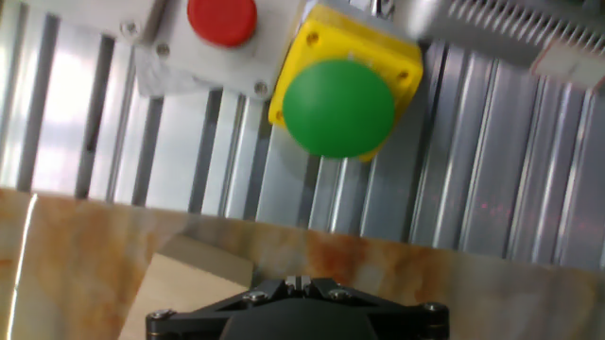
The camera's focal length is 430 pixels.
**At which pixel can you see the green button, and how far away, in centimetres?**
[337, 107], 22.0 cm

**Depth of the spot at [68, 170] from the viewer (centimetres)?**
30.5 cm.

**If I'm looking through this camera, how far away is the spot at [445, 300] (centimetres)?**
32.7 cm.

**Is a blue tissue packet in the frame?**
No.

